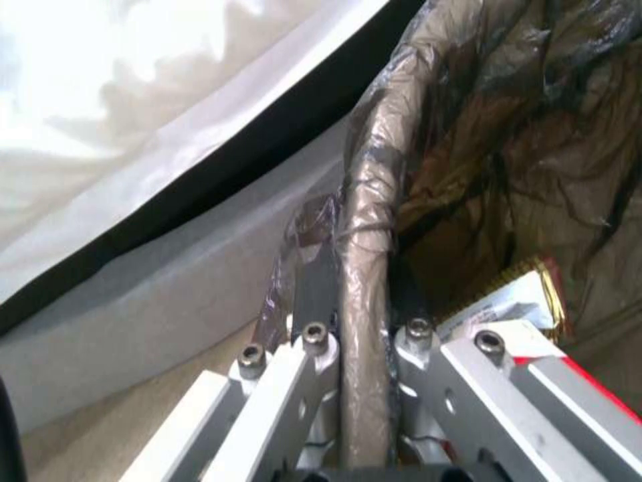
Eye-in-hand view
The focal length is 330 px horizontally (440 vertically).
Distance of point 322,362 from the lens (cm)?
Around 9.5cm.
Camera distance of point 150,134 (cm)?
24.7cm or so.
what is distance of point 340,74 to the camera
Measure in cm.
About 27.4cm.
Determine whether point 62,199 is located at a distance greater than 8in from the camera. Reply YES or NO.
YES
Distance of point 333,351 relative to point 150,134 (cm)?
It's about 21.9cm.
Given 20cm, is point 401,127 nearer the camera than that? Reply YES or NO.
YES
